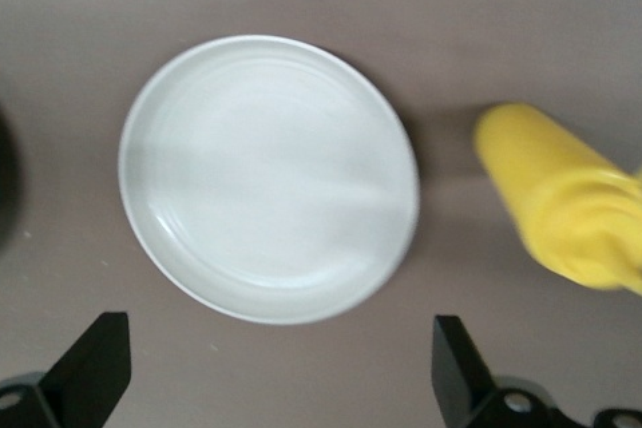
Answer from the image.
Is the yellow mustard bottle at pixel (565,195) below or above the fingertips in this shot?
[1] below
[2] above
2
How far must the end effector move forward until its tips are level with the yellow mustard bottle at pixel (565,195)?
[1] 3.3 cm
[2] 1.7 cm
1
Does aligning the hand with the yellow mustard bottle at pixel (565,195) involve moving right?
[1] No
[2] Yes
2
